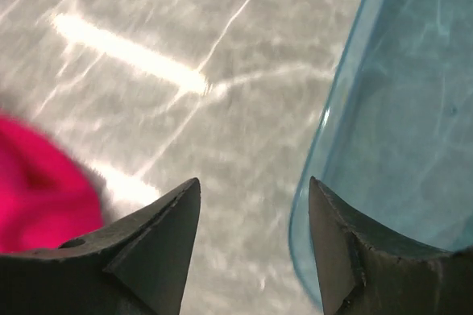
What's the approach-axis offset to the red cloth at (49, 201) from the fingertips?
0.043 meters
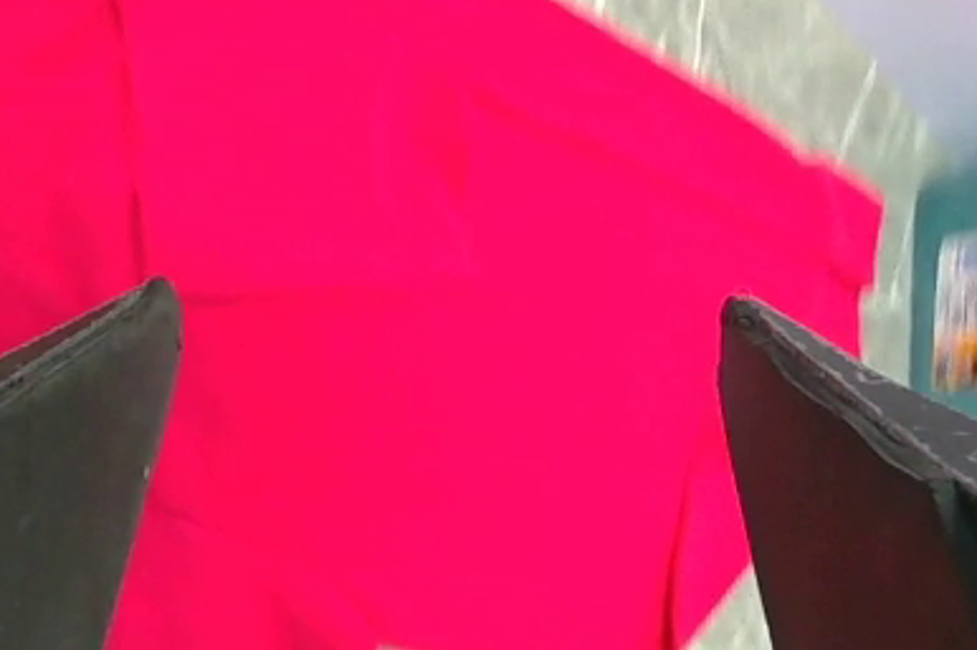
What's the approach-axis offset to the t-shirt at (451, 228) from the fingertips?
0.225 meters
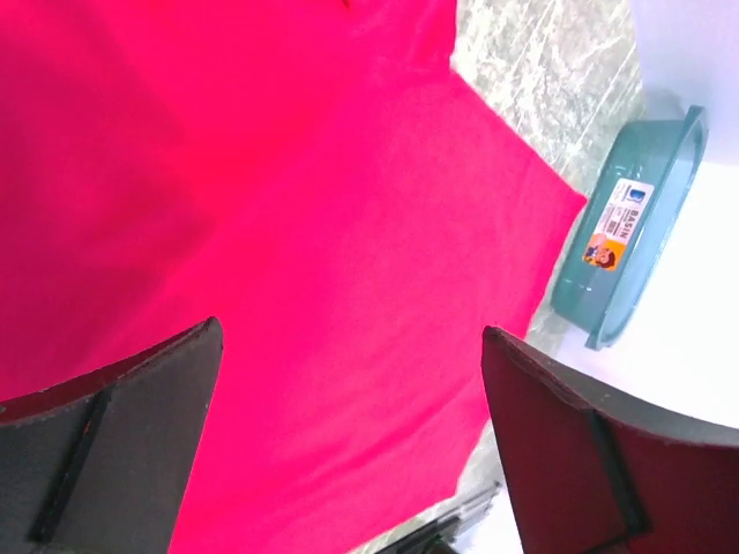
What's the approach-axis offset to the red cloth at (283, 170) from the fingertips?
0.110 meters
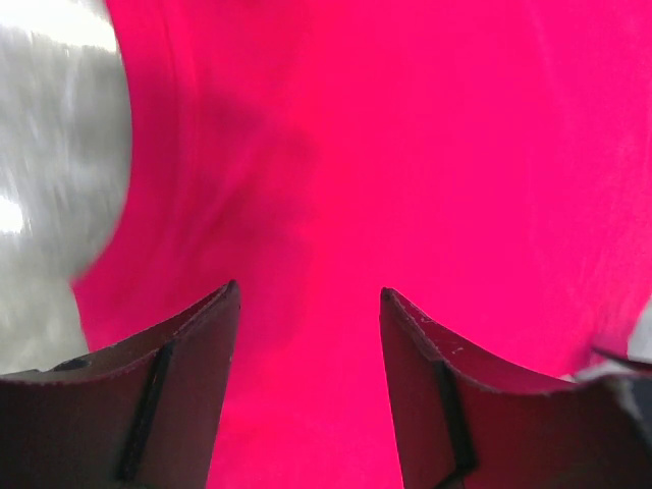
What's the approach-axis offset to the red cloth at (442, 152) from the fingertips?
0.131 meters
